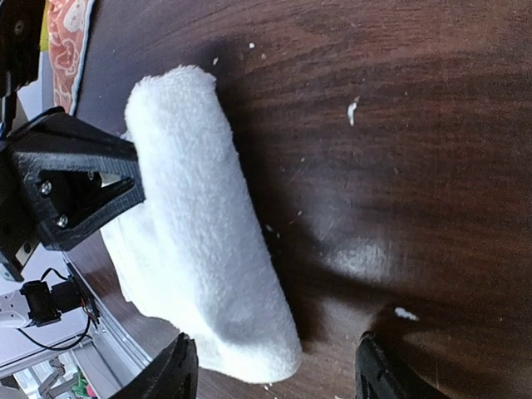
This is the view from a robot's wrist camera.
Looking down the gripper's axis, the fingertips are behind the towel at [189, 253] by 1.3 cm.
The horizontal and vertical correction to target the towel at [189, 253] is 2.9 cm left and 3.4 cm up.
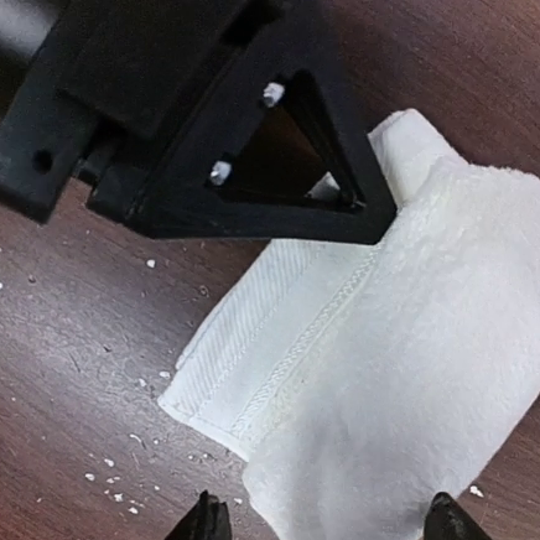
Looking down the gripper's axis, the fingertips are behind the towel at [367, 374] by 3.4 cm.
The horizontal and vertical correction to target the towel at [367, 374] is 1.1 cm right and 1.9 cm up.
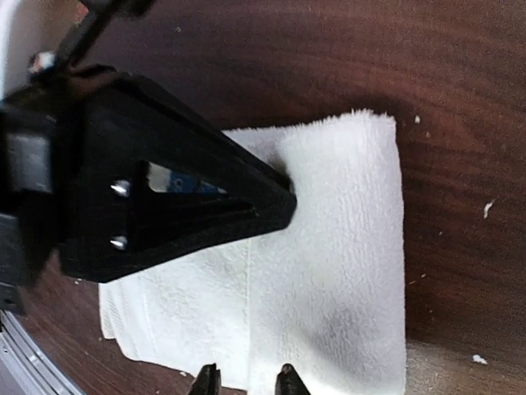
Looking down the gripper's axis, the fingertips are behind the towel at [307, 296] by 3.1 cm.
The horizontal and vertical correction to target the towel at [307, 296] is 2.4 cm right and 1.1 cm up.
